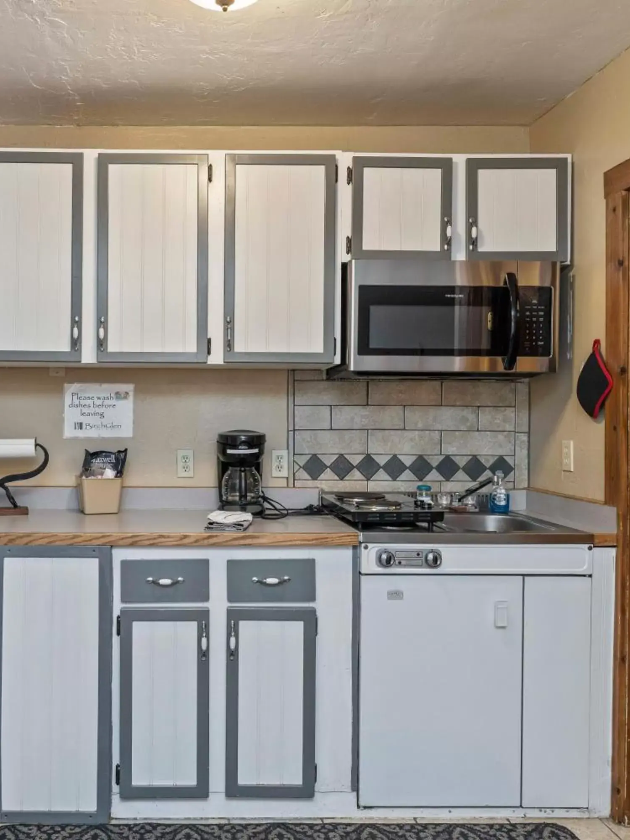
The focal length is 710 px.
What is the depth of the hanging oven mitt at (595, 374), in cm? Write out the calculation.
Edges: (596, 339), (596, 420)
True span ≈ 27.1 cm
Apparent span = 420 − 339 = 81 px
Depth = focal length × true span ÷ apparent span = 710 × 27.1 ÷ 81 = 237.5 cm
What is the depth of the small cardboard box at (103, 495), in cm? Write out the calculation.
Edges: (78, 495), (121, 495)
True span ≈ 16.0 cm
Apparent span = 121 − 78 = 43 px
Depth = focal length × true span ÷ apparent span = 710 × 16.0 ÷ 43 = 264.2 cm
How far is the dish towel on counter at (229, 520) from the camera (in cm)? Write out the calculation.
Edges: (206, 520), (251, 522)
True span ≈ 15.0 cm
Apparent span = √((251 − 206)² + (522 − 520)²) = 45 px
Depth = focal length × true span ÷ apparent span = 710 × 15.0 ÷ 45 = 236.7 cm
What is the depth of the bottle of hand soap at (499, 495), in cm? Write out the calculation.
Edges: (499, 470), (499, 514)
True span ≈ 16.9 cm
Apparent span = 514 − 470 = 44 px
Depth = focal length × true span ÷ apparent span = 710 × 16.9 ÷ 44 = 272.7 cm
